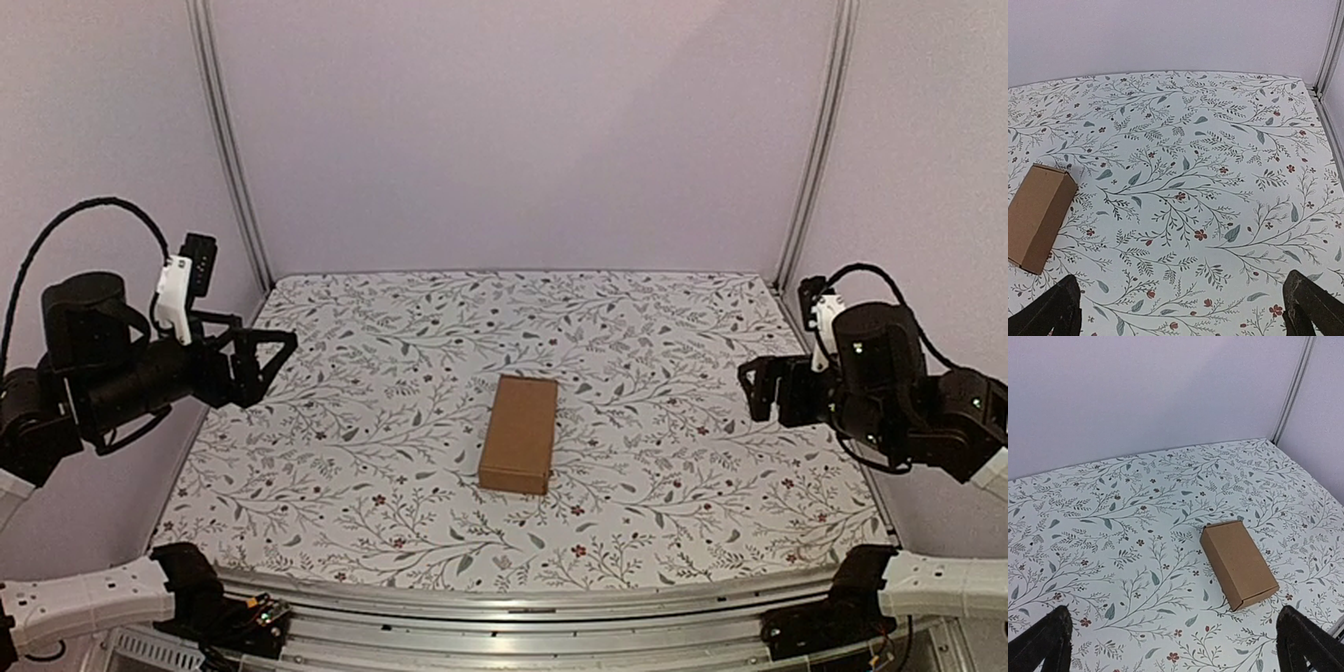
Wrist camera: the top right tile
The lateral offset of the paper box at pixel <1034, 216> from the gripper fingertips is 23.4 centimeters to the left.
The remaining forward travel before the fingers are even with the paper box at pixel <1034, 216> is 20.8 centimeters.
